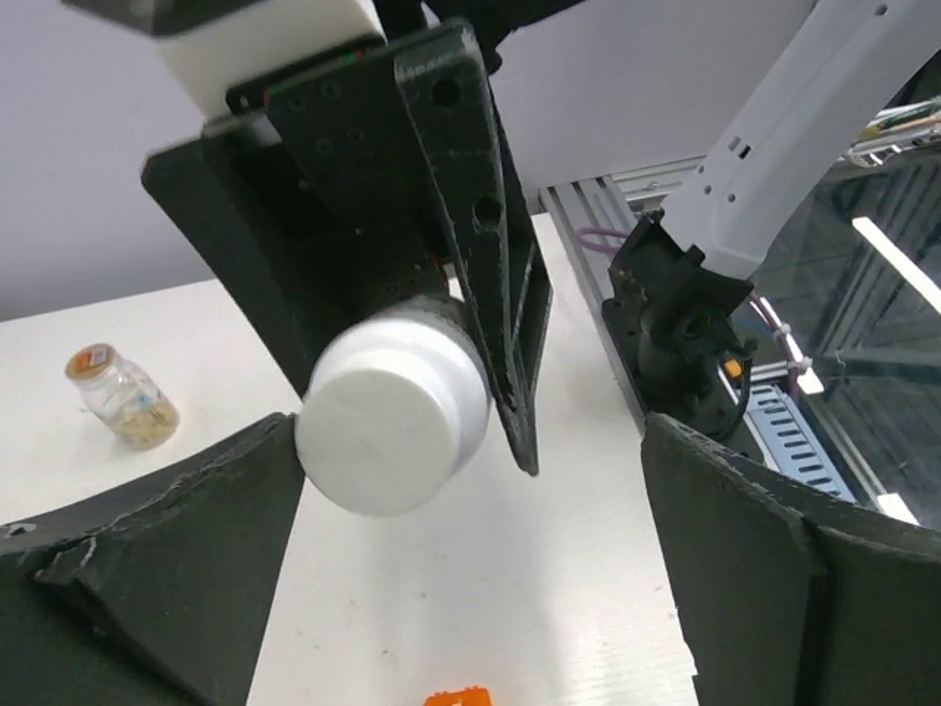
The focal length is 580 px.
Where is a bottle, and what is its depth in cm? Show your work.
Pixel: (122, 396)
Opposite edges: (77, 351), (165, 438)
Apparent size = sqrt((165 - 77)^2 + (438 - 351)^2) = 124 px
True size ≈ 10.2 cm
Depth = focal length * true size / apparent size = 580 * 10.2 / 124 = 47.7 cm
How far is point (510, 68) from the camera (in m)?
0.593
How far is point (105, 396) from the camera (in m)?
0.461
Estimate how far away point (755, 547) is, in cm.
8.8
